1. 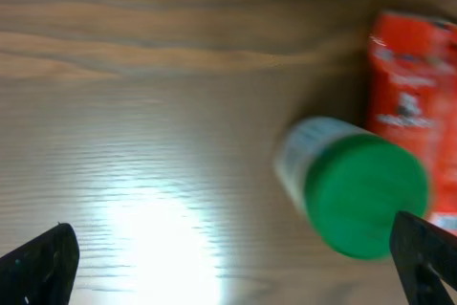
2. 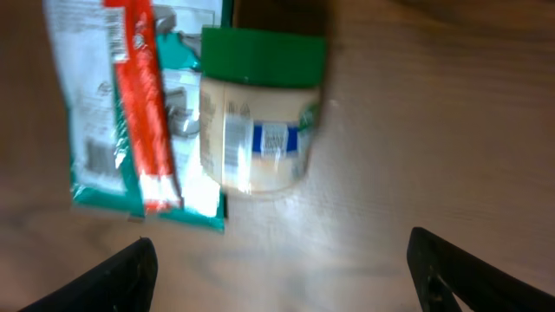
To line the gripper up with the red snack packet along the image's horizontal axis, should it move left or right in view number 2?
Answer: Left
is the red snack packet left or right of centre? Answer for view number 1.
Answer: Right
